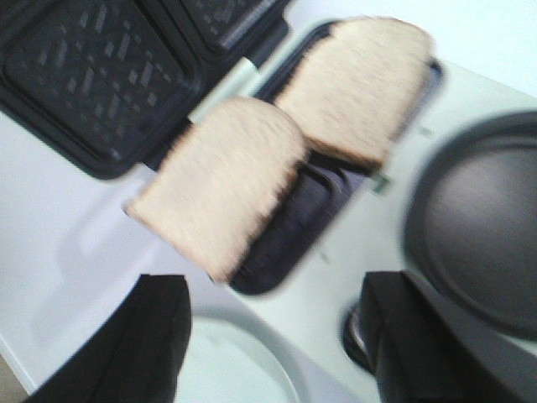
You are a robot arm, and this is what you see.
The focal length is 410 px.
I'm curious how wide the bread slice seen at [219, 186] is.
5.3 in

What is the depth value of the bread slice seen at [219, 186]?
12.6 in

